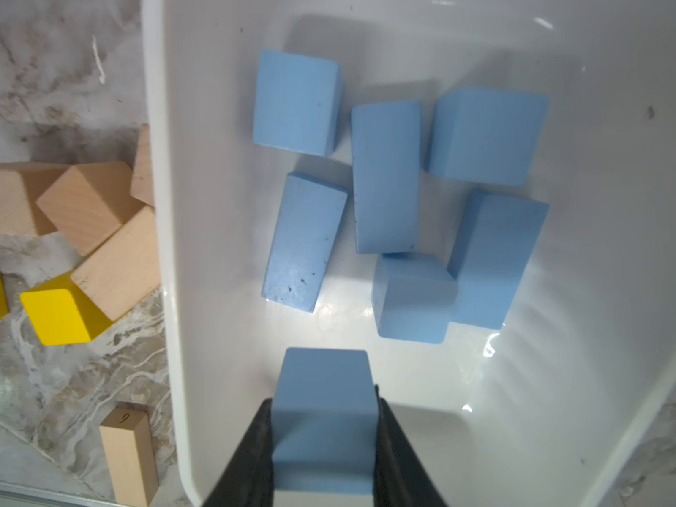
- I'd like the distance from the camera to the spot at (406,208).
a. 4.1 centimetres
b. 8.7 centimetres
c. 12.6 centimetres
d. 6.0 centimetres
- c
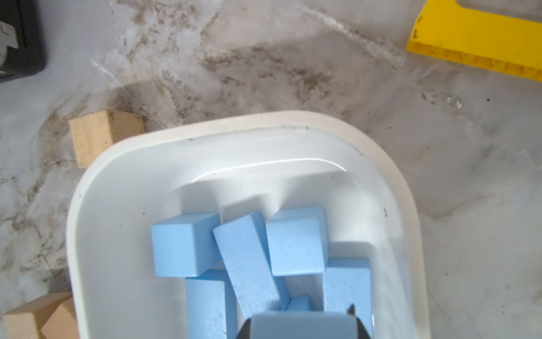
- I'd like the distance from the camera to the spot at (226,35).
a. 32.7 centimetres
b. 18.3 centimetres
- b
